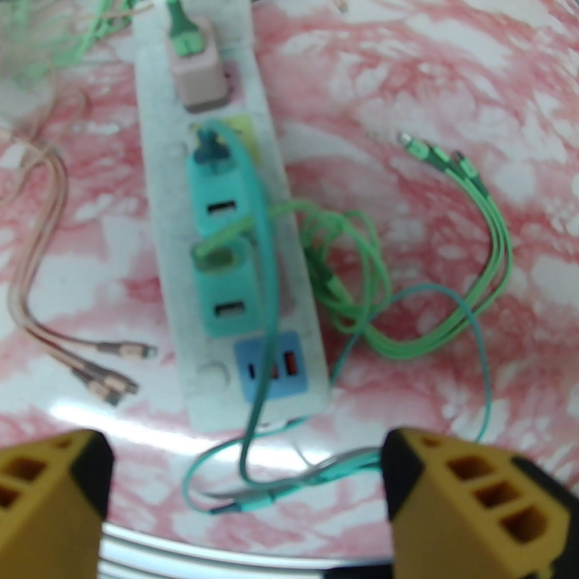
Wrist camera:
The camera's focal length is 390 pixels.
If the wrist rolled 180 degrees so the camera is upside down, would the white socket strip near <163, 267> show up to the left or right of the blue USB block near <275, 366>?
right
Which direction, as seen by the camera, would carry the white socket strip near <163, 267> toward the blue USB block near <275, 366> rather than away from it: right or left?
right
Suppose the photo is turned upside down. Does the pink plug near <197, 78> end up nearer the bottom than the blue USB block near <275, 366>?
yes
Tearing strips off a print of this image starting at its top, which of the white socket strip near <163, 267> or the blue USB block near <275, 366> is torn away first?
the white socket strip
